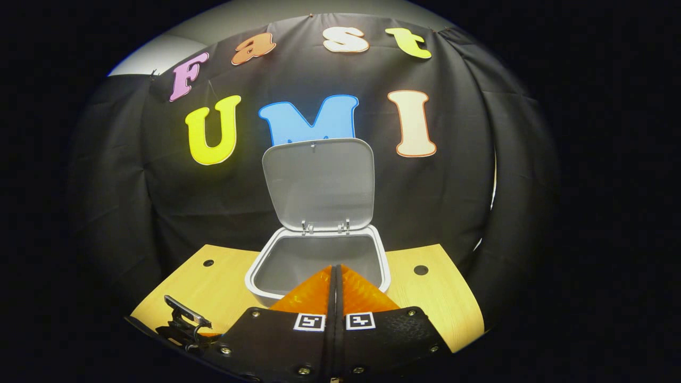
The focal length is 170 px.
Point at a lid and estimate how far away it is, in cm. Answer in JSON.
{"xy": [317, 171], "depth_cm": 28.1}
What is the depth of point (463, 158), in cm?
53.6
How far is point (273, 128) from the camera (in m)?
0.499
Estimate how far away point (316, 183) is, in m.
0.293
